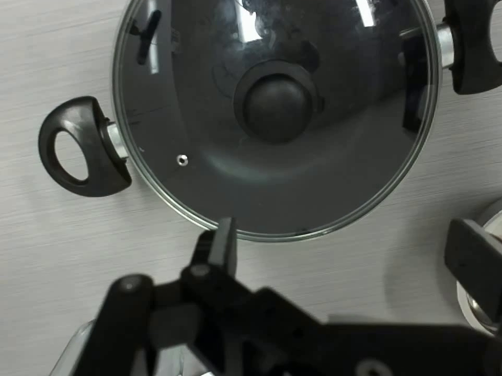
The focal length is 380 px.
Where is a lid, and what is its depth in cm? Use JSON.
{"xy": [277, 90], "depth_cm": 24.1}
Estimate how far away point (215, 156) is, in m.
0.307
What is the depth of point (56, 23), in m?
0.372
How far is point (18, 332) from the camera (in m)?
0.515
